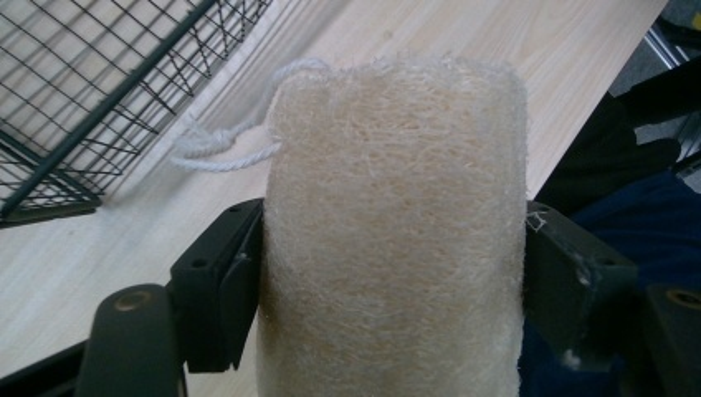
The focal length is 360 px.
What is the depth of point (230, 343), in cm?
7.2
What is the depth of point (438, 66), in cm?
6.7
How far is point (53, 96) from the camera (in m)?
0.17
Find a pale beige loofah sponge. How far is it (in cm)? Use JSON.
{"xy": [394, 240], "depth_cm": 7.0}
